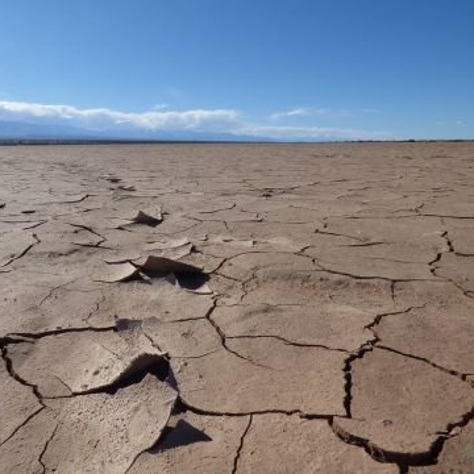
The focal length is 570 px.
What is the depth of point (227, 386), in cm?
81.0
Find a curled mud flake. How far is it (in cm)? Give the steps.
Location: (116, 273)
Endpoints: (92, 277), (137, 269)
Apparent size = sqrt((137 - 92)^2 + (277 - 269)^2) = 46 px
Actual size ≈ 10.0 cm
Depth = focal length * actual size / apparent size = 570 * 10.0 / 46 = 123.9 cm
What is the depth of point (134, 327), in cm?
97.7
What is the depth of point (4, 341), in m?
0.939
